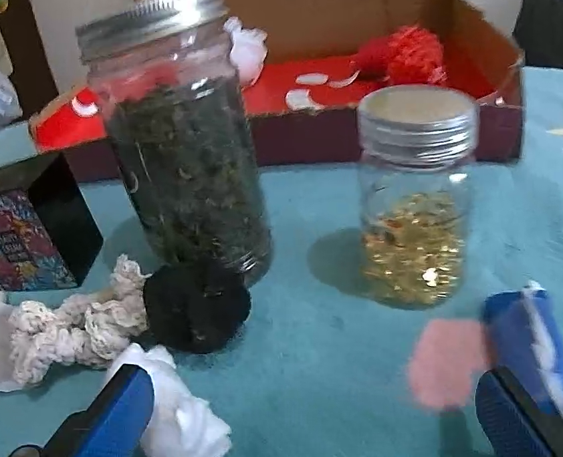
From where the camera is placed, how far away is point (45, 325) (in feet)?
0.515

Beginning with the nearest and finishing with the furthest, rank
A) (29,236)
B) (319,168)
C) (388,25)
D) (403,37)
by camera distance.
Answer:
(29,236), (319,168), (403,37), (388,25)

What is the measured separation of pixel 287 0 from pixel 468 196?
384 millimetres

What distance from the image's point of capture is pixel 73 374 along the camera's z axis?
16.0cm

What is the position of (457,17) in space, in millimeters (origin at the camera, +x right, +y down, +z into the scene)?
(171, -215, 347)

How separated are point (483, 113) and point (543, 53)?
1015 millimetres

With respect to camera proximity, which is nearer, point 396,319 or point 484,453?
point 484,453

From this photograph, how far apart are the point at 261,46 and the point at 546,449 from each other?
1.417 feet

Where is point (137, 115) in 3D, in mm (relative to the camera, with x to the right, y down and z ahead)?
(-50, -40, 134)

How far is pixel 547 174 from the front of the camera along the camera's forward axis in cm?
21.5

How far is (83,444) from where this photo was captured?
7.2 centimetres

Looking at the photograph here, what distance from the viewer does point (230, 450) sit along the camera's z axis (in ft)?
0.406

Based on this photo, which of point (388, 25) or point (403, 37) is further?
point (388, 25)

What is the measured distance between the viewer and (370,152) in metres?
0.133

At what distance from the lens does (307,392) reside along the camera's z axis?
5.40 inches

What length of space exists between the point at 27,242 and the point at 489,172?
26.7cm

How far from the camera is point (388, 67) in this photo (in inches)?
12.26

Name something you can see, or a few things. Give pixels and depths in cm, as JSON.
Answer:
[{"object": "white cotton wad", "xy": [182, 431], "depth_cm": 11.3}]
